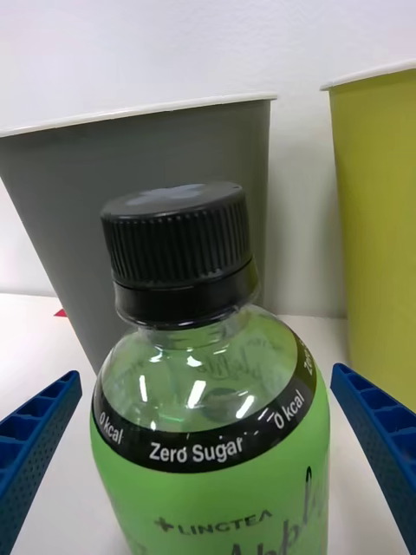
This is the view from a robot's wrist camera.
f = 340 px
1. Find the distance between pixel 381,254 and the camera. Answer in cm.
18.9 centimetres.
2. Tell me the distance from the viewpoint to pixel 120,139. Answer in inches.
6.5 inches.
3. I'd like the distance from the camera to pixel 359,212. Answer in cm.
19.4 centimetres.
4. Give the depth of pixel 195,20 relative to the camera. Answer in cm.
28.6 centimetres.
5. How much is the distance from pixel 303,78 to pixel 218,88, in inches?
2.9 inches.
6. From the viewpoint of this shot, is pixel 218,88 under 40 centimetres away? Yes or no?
Yes.
